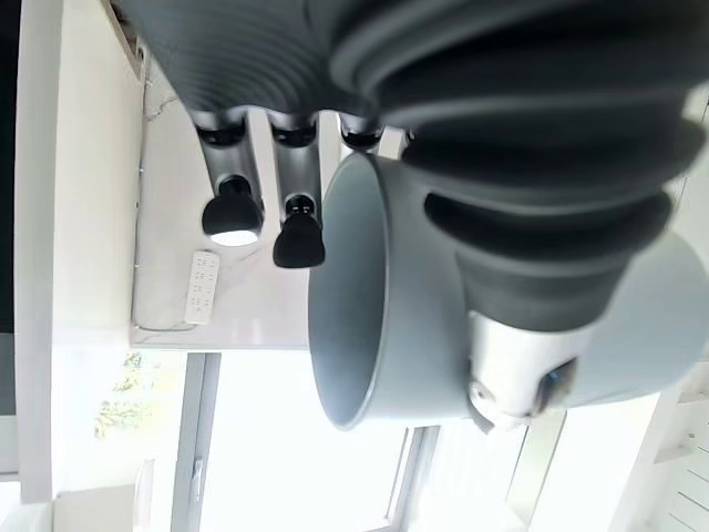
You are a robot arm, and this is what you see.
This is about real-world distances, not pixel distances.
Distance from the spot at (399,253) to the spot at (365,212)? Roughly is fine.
0.06 meters

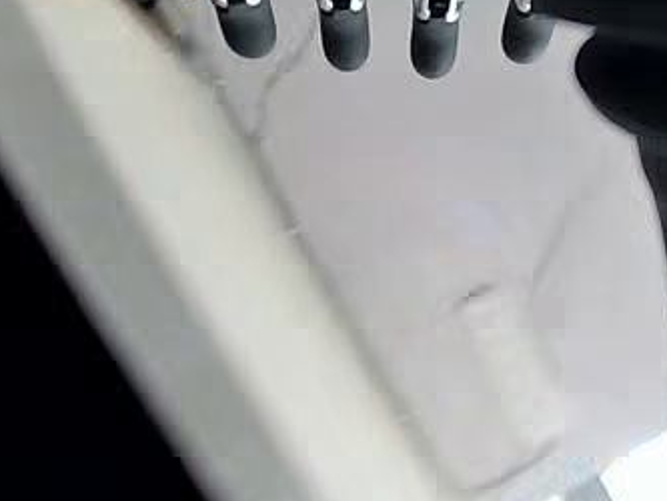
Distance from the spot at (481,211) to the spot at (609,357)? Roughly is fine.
0.25 meters

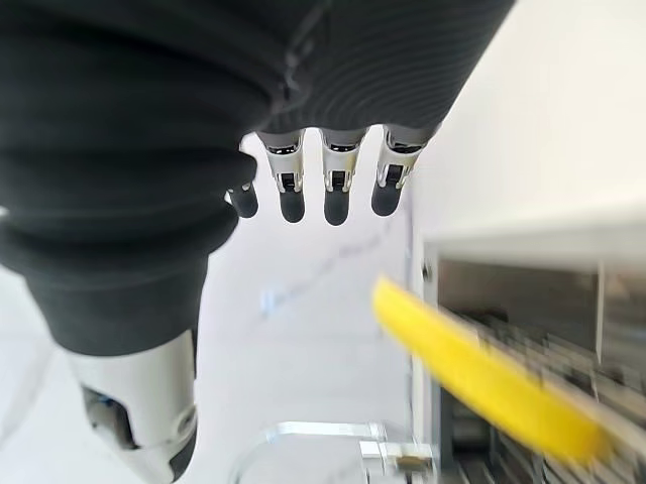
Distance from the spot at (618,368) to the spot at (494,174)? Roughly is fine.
0.19 meters

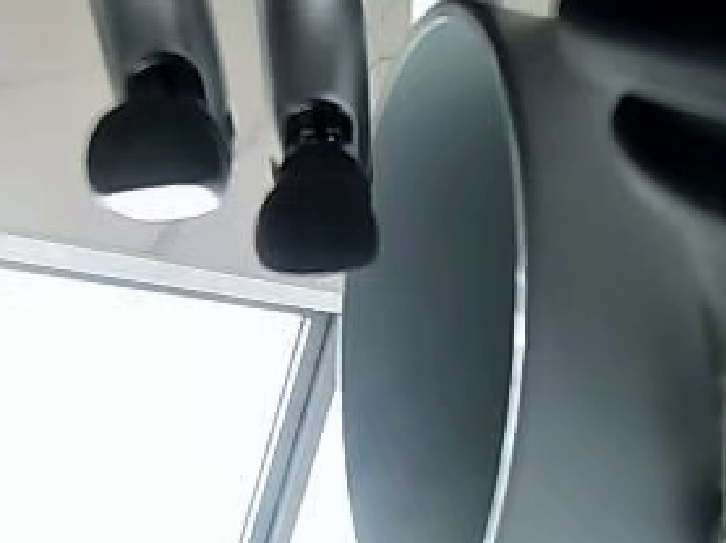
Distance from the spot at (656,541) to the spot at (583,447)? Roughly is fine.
0.02 meters

